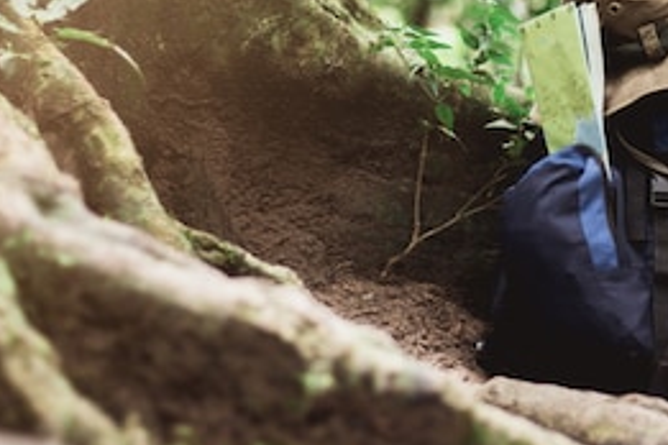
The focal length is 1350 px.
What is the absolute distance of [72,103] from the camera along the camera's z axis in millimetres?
2467

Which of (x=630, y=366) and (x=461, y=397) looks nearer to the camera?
(x=461, y=397)

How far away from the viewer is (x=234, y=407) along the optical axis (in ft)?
5.21

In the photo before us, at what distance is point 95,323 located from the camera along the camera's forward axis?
1594 mm

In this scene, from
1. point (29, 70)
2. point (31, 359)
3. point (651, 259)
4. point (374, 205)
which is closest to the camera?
point (31, 359)

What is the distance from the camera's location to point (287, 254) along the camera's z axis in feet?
11.2

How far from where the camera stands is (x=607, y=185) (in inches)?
122

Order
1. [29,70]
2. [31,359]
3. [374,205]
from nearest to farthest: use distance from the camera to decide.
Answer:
[31,359] → [29,70] → [374,205]

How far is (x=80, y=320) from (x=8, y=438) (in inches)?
8.2

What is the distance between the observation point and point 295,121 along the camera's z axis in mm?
3439

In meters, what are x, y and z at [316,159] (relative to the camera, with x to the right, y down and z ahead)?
(-0.04, -0.16, 3.49)

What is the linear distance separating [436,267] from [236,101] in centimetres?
72

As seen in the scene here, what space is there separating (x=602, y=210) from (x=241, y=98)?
0.94 meters

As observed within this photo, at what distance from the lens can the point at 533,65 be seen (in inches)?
133

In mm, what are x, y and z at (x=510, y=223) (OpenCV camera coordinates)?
(416, 3, 3163)

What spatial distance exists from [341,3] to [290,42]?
0.30 metres

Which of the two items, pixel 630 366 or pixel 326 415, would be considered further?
pixel 630 366

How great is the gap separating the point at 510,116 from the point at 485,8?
0.42 meters

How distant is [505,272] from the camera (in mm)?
3184

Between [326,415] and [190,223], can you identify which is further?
[190,223]

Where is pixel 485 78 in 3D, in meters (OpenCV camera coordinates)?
(0.41, -0.39, 3.64)

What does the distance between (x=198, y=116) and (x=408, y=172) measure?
2.00 ft

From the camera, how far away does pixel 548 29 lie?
3.33 meters
